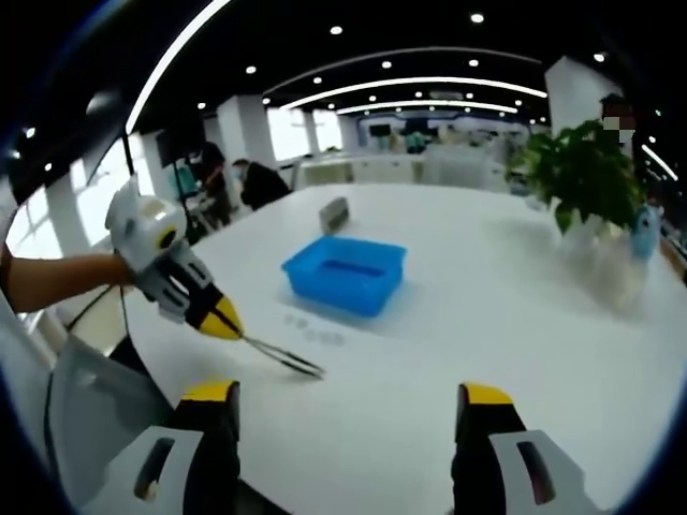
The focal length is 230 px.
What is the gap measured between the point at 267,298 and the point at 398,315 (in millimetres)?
219

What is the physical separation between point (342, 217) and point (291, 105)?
5.46m

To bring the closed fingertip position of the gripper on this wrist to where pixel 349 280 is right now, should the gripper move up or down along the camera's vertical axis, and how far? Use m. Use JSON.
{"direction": "up", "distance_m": 0.049}

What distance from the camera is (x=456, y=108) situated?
12.324 feet

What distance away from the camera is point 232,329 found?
22.9 centimetres

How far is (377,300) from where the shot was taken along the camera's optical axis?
0.29 m

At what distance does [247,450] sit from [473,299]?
0.35 meters

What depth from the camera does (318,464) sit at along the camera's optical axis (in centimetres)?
15.0

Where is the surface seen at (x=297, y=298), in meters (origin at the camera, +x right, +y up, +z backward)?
(-0.080, -0.043, -0.365)

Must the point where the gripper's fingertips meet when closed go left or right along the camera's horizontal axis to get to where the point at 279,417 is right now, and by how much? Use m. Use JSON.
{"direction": "left", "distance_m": 0.074}

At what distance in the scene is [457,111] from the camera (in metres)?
3.78

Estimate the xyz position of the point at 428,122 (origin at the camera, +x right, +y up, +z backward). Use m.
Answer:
(1.908, 3.503, -4.230)

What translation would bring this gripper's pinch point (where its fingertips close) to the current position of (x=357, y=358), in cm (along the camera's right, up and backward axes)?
(0.9, -3.9, -12.8)

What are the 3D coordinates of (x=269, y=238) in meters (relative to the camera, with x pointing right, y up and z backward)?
(-0.219, 0.097, -0.618)

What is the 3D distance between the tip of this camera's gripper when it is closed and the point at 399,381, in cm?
12.0

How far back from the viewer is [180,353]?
0.27 m

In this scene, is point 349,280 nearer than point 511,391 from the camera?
No

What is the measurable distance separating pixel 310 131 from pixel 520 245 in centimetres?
594.9

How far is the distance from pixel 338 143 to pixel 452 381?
632.7 centimetres

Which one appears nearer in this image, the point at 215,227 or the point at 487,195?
the point at 487,195

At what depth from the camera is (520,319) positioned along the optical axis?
10.00 inches

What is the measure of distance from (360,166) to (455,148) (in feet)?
4.96

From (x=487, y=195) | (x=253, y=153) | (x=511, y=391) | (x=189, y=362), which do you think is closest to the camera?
(x=511, y=391)

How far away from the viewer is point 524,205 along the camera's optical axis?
0.68 m

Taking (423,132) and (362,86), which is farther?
(423,132)

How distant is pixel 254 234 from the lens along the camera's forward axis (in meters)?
0.68

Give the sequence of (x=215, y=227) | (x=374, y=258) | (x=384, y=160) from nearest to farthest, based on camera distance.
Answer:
(x=374, y=258), (x=215, y=227), (x=384, y=160)
